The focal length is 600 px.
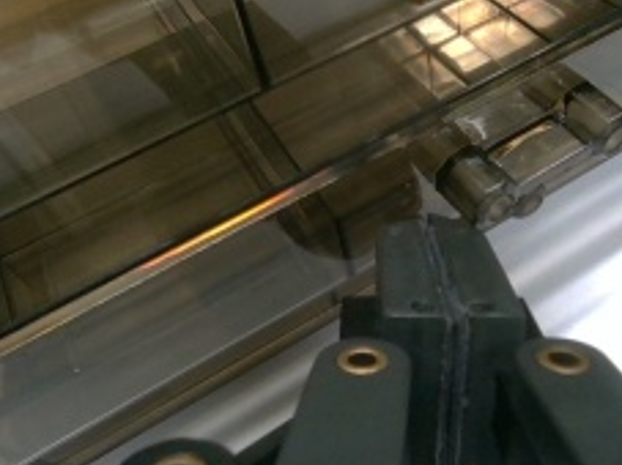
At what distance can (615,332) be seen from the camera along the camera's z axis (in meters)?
0.134

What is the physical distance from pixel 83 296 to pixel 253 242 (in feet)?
0.088

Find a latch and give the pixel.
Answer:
(527,154)

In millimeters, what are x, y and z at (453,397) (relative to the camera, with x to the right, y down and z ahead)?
(19, 22, 78)

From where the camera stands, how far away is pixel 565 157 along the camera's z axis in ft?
0.366

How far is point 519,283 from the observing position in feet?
0.479

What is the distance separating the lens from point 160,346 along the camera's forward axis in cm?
9.9

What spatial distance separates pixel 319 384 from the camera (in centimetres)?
6.7

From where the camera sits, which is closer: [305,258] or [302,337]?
[305,258]

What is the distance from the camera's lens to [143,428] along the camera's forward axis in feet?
0.448

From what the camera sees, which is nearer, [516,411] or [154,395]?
[516,411]

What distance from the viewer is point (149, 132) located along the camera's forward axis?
0.082 metres

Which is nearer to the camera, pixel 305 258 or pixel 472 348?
pixel 472 348

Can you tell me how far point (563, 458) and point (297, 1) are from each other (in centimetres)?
6.7

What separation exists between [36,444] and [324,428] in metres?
0.060

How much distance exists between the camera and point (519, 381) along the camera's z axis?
0.222 ft

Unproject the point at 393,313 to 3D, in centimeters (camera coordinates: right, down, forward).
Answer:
(1.1, 1.1, 7.8)

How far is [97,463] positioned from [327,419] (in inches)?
3.82
